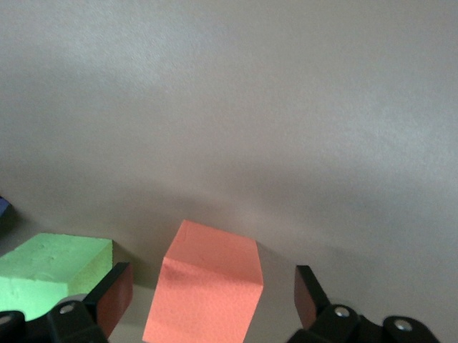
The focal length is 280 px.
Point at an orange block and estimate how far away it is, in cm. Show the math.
Position in the image: (209, 289)
Edge pixels: (159, 279), (256, 305)
Apparent span = sqrt((256 - 159)**2 + (305 - 279)**2) = 100 px
Real span ~ 5.9 cm
Distance = focal length * real span / apparent span = 280 * 5.9 / 100 = 16.5 cm
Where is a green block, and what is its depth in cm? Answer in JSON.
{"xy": [53, 267], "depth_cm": 17.8}
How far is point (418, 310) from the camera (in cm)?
23.3
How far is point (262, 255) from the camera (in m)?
0.224
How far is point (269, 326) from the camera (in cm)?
23.8
